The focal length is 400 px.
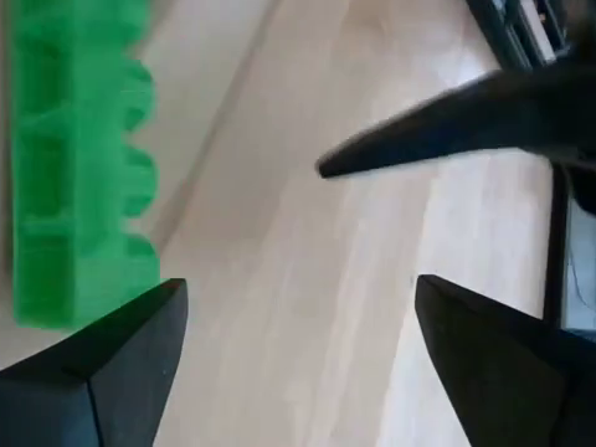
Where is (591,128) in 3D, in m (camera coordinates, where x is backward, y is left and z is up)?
(-0.103, -0.070, 0.023)

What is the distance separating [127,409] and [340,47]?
252 mm

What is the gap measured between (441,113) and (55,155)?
11.6 centimetres

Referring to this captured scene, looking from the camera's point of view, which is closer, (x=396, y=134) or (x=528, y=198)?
(x=396, y=134)

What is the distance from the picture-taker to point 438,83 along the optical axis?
0.36 meters

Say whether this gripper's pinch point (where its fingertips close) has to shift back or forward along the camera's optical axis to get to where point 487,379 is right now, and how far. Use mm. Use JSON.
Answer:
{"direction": "back", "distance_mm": 30}

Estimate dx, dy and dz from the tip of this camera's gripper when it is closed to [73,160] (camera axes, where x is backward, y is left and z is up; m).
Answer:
(-0.003, 0.067, 0.037)

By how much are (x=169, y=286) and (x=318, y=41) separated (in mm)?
203

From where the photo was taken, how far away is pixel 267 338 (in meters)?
0.20

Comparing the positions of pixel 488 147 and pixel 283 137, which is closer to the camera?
pixel 488 147

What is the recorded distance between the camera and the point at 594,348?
0.07 m

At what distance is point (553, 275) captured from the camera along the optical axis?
1.794 feet

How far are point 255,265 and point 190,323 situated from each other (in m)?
0.04

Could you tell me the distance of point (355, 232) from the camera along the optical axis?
0.863 ft

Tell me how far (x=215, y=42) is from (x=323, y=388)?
0.19m

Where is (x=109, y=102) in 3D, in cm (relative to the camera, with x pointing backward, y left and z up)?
(-12.1, 5.9, 3.8)

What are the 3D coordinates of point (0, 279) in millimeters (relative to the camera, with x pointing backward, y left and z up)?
(-123, 98, -19)

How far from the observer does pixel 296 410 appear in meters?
0.21

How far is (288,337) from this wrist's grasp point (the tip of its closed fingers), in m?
0.11

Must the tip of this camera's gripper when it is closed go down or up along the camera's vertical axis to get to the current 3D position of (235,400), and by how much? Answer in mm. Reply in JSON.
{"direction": "down", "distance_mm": 65}

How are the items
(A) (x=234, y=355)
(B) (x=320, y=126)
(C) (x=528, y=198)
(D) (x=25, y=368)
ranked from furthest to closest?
(C) (x=528, y=198), (B) (x=320, y=126), (A) (x=234, y=355), (D) (x=25, y=368)

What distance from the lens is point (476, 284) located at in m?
0.39

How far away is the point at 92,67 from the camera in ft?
0.39

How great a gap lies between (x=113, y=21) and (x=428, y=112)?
10.2 cm

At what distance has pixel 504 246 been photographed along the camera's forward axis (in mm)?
451

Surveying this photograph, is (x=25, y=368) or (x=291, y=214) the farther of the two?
(x=291, y=214)

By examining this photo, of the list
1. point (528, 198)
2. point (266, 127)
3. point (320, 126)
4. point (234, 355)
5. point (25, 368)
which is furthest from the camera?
point (528, 198)
